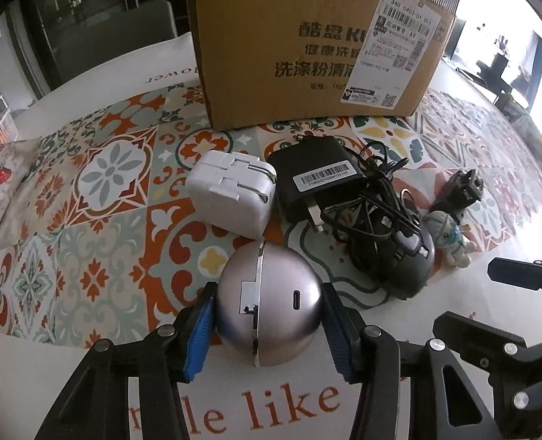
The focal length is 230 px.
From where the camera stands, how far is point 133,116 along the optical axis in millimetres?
210

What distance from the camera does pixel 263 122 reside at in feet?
0.607

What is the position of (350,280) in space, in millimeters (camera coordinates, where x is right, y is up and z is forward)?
(49, -37, 132)

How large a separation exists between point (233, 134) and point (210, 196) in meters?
0.099

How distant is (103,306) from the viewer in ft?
0.378

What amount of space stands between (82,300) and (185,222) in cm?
10.0

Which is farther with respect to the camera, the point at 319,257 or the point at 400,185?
the point at 400,185

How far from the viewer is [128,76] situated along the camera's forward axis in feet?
0.910

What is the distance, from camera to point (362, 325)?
80mm

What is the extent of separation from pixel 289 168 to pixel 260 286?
7.3 centimetres

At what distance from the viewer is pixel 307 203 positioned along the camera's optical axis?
5.00 inches

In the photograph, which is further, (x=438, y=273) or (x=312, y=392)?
(x=438, y=273)

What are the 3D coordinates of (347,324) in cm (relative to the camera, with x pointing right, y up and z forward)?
(3.0, -4.1, 8.1)

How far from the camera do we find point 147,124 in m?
0.201

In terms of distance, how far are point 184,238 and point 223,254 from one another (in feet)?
0.094

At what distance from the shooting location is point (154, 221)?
0.147 meters

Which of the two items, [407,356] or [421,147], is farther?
[421,147]
